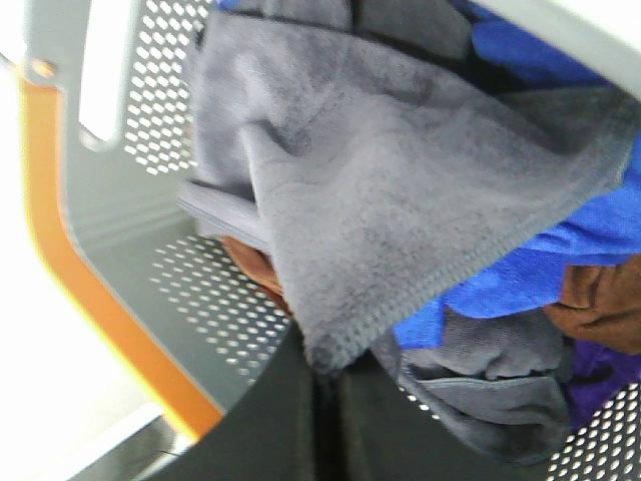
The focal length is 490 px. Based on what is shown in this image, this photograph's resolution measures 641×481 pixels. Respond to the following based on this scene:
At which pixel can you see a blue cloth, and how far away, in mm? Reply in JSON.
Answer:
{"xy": [561, 251], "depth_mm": 271}

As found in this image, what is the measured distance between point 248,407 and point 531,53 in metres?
0.22

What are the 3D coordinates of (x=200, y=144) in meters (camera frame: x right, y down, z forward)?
(-0.073, -0.046, 0.308)

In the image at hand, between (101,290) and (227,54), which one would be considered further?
(101,290)

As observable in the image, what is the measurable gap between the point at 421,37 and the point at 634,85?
0.14 m

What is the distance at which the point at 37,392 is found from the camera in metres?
0.33

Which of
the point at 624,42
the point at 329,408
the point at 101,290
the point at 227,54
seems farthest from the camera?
the point at 101,290

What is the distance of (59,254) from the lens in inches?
13.27

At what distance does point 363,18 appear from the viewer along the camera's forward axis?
26.7cm

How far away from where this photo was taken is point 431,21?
0.25 metres

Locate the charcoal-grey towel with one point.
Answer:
(371,199)

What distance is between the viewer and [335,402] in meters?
0.09

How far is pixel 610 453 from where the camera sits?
0.26 m

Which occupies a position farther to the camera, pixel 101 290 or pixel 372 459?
pixel 101 290

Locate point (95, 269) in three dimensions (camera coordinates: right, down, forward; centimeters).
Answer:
(-15.3, 3.5, 34.3)

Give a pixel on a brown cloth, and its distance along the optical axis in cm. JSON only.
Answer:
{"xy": [601, 300], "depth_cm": 27.6}

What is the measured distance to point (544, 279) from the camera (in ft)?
0.91

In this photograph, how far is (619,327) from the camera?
0.27 metres

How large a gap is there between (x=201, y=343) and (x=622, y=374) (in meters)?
0.26

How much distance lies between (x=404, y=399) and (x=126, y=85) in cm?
31.1

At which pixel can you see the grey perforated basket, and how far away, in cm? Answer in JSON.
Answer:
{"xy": [131, 231], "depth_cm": 37.6}
